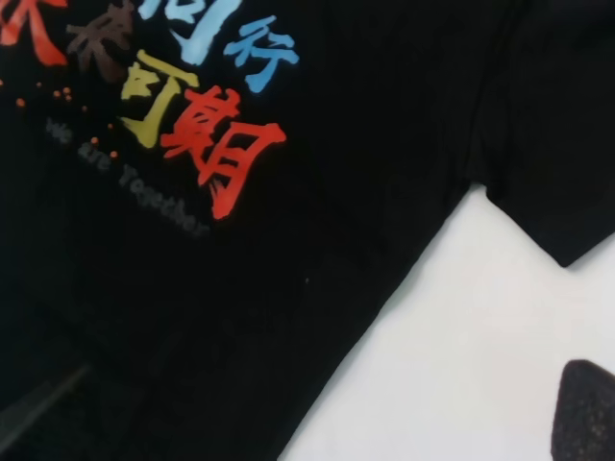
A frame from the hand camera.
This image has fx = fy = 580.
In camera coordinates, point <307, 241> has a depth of 34.7 centimeters.
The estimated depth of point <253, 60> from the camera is 35.9 centimeters.
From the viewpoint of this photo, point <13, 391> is 37.4 centimeters away.
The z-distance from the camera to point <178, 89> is 36.4 centimeters.
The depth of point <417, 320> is 33.6 centimeters.
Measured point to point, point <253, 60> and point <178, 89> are 5.0 centimeters apart.
